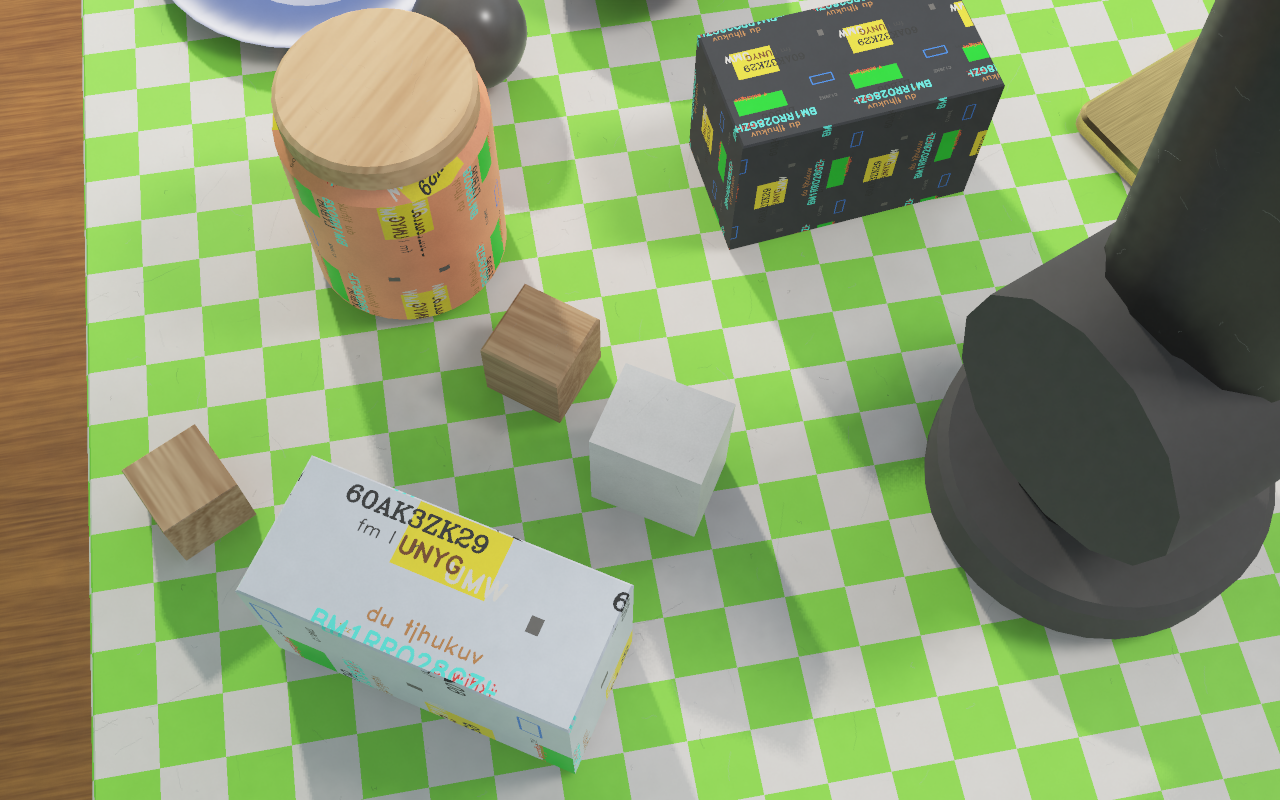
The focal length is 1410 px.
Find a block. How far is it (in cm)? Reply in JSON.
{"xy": [541, 352], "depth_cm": 59.7}
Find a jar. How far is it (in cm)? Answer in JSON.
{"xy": [391, 161], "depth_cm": 54.2}
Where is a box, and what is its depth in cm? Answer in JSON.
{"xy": [441, 612], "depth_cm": 50.8}
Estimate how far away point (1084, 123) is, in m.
0.687
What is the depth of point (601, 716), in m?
0.569
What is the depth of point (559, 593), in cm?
51.2
